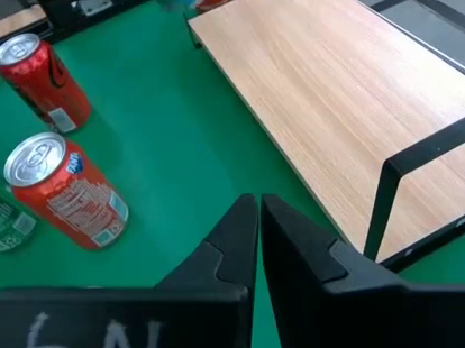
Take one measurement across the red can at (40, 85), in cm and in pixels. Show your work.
Physical size ≈ 5.9 cm
Opposite edges: (24, 99), (63, 66)
Size in the image = sqrt((63 - 24)^2 + (99 - 66)^2) = 51 px
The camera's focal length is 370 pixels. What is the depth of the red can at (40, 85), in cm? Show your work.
Distance from the camera = focal length * physical size / size in the image = 370 * 5.9 / 51 = 42.8 cm
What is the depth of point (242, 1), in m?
0.52
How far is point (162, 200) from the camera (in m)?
0.40
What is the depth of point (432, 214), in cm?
28.3
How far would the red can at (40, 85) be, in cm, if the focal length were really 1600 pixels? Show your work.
Distance from the camera = focal length * physical size / size in the image = 1600 * 5.9 / 51 = 185.1 cm
